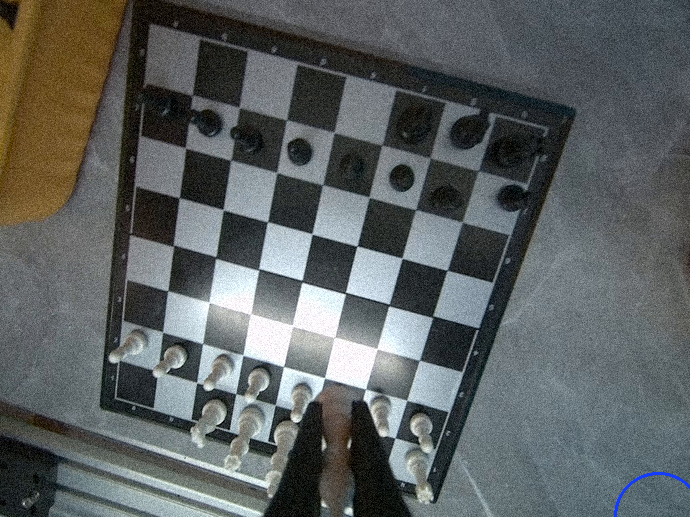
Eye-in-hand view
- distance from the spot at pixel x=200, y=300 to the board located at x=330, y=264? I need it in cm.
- ~9.9 centimetres
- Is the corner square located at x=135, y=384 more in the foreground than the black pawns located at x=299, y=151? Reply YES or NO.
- NO
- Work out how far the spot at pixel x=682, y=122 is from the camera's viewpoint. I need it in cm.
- 19.3 centimetres or so.
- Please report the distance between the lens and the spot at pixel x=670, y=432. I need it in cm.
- I'd estimate 23.7 centimetres.
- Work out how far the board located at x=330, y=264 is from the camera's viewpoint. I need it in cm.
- Around 20.2 centimetres.
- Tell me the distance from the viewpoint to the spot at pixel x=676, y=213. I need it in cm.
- It's about 20.4 centimetres away.
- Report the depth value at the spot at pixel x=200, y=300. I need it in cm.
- Roughly 21.1 centimetres.
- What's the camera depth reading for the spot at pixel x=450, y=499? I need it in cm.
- 25.7 centimetres.
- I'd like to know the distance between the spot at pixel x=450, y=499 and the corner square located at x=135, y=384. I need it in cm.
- Around 27.6 centimetres, point to point.
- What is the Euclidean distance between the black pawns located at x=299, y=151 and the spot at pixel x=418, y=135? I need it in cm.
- Estimated: 7.5 centimetres.
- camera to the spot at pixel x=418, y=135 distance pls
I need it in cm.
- The spot at pixel x=418, y=135 sits about 17.9 centimetres away.
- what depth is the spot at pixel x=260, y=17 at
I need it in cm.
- The depth is 18.8 centimetres.
